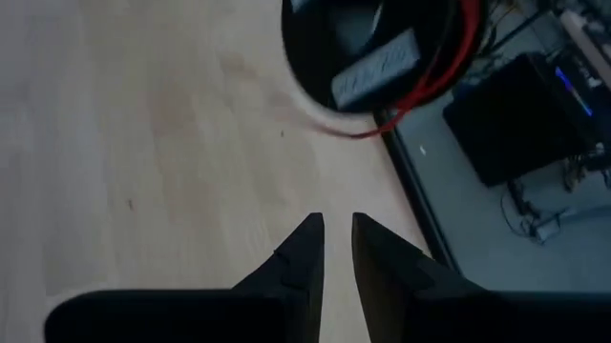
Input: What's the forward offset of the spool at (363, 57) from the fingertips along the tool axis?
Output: 1.4cm.
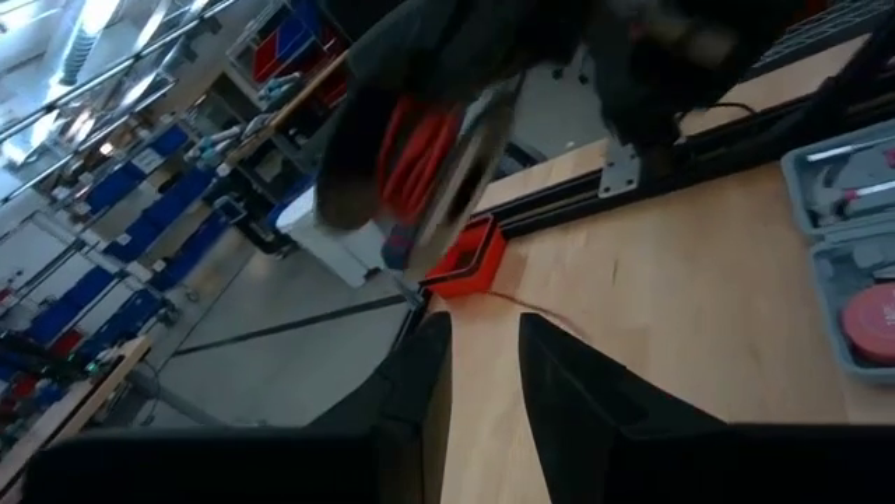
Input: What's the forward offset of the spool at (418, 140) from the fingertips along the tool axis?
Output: 3.9cm.
